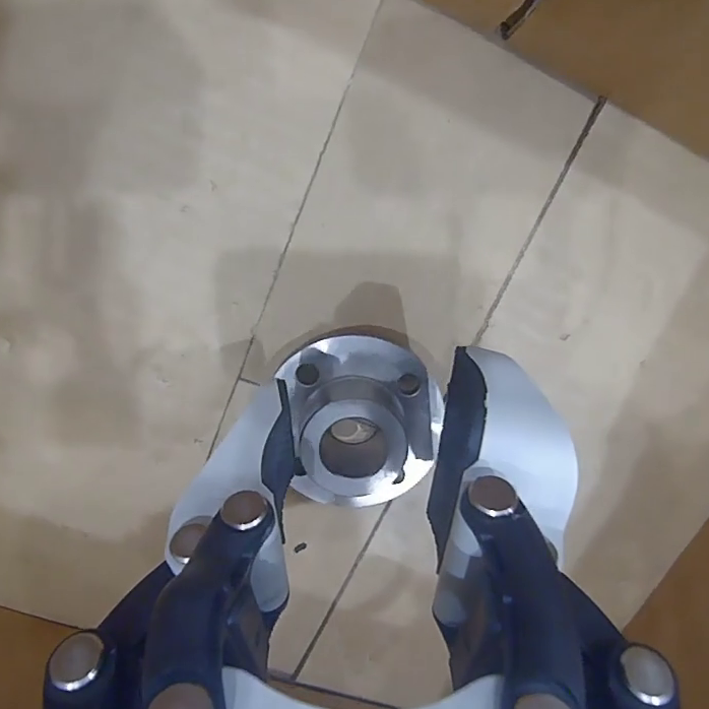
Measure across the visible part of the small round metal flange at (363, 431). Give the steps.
True size: about 4.8 cm
Edge pixels: (348, 333), (375, 504)
Apparent size = sqrt((375 - 348)^2 + (504 - 333)^2) = 173 px
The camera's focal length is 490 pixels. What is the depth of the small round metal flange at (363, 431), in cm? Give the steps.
Depth = focal length * true size / apparent size = 490 * 4.8 / 173 = 13.6 cm
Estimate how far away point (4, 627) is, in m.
0.158
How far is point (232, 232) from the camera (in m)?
0.129
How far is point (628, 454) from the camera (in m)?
0.161
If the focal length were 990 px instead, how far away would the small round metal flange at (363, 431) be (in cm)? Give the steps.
Depth = focal length * true size / apparent size = 990 * 4.8 / 173 = 27.5 cm
